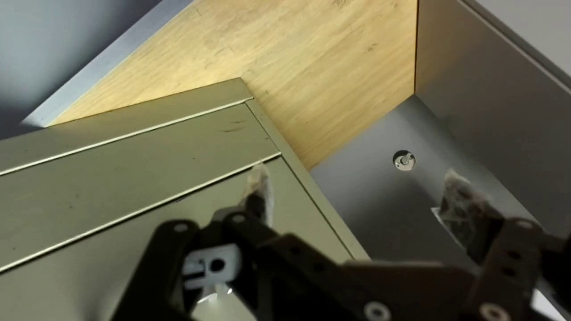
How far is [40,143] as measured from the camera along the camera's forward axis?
0.325 metres

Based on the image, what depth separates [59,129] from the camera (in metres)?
0.337

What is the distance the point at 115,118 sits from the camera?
352mm
